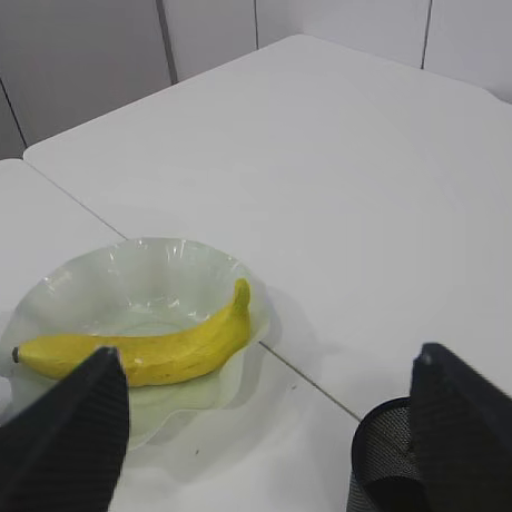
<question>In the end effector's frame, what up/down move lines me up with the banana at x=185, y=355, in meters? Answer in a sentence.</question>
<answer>For the arm to point straight at the banana at x=185, y=355, its up/down shift in the gripper's own frame is 0.196 meters down.</answer>
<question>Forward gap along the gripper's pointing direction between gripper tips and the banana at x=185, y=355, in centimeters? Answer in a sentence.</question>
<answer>Along the gripper's pointing direction, the banana at x=185, y=355 lies ahead of the fingertips by 27.5 centimeters.</answer>
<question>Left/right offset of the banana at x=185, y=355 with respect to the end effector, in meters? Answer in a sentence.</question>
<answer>Measured sideways from the fingers, the position of the banana at x=185, y=355 is 0.062 meters left.</answer>
